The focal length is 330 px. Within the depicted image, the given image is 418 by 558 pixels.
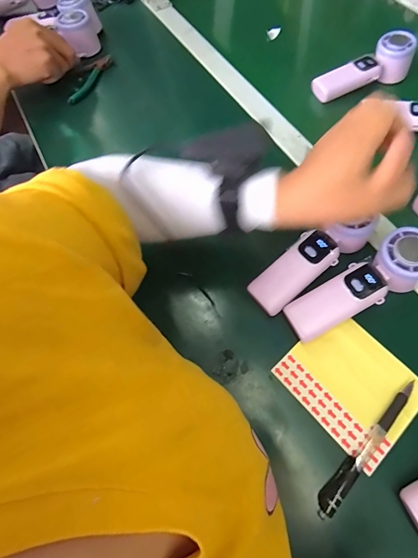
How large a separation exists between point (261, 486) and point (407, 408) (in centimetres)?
16.1

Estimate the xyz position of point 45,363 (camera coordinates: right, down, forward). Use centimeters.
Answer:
(-8.1, 4.1, 18.6)

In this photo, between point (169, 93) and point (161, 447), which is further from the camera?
point (169, 93)

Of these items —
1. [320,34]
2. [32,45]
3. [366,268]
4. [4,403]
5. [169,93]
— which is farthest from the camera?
[320,34]

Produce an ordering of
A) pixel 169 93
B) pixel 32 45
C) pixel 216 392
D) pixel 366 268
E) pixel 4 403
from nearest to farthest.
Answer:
pixel 4 403
pixel 216 392
pixel 366 268
pixel 32 45
pixel 169 93

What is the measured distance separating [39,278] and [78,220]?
0.067 metres

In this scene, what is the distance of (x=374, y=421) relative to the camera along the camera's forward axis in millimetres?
297

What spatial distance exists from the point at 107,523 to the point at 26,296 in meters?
0.117

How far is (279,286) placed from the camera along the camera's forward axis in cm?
34.1

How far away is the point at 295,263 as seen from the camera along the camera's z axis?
341mm

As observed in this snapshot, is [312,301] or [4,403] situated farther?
[312,301]

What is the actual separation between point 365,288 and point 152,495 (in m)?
0.247

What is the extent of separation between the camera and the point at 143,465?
0.195 m

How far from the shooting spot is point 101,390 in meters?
0.203

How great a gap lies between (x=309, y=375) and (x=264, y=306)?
0.081 metres

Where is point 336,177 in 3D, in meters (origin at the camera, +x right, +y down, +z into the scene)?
(0.102, -0.082, 0.240)

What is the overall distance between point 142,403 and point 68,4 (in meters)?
0.705

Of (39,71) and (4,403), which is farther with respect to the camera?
(39,71)

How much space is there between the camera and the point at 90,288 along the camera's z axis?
0.222 m

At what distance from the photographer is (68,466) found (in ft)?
0.573

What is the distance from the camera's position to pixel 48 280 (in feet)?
0.656

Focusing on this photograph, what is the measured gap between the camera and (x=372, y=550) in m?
0.421

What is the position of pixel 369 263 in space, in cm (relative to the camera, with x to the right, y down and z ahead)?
(17.0, -1.8, 32.1)
